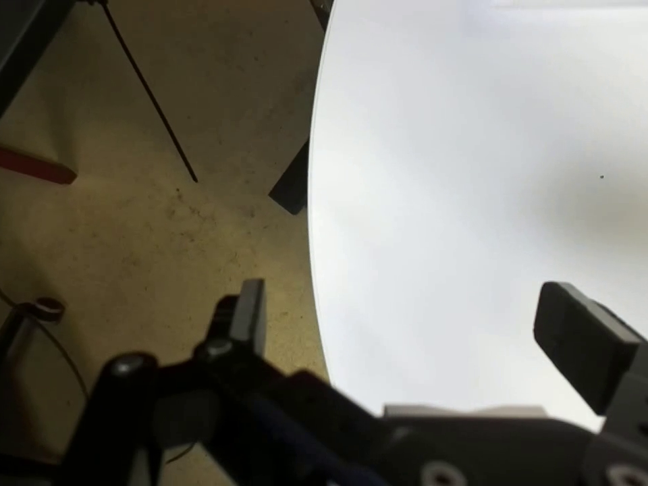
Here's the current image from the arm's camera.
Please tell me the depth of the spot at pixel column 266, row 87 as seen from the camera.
roughly 1.178 m
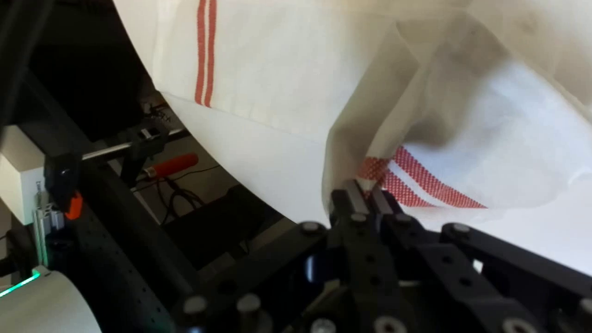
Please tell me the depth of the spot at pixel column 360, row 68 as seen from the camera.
roughly 0.289 m
